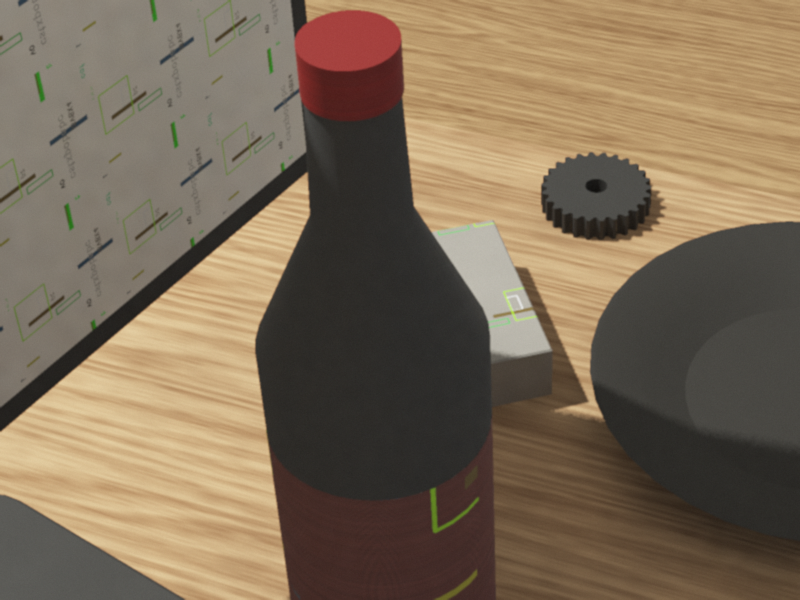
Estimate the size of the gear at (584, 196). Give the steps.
Real size ~ 5.4 cm
Opposite edges: (541, 196), (650, 196)
Size in pixels = 650 - 541 = 109 px
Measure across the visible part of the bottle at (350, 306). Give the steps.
Real size ~ 6.8 cm
Opposite edges: (266, 308), (479, 303)
Size in pixels = sqrt((479 - 266)**2 + (308 - 303)**2) = 213 px
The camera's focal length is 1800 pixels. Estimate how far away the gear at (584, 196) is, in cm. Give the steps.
Distance = focal length * real size / size in pixels = 1800 * 5.4 / 109 = 89.2 cm
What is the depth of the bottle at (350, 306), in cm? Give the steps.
Distance = focal length * real size / size in pixels = 1800 * 6.8 / 213 = 57.5 cm
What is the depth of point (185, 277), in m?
0.887
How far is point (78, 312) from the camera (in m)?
0.651
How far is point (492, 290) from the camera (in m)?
0.826
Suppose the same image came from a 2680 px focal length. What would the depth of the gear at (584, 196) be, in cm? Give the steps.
Distance = focal length * real size / size in pixels = 2680 * 5.4 / 109 = 132.8 cm
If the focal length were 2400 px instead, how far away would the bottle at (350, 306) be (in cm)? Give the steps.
Distance = focal length * real size / size in pixels = 2400 * 6.8 / 213 = 76.6 cm
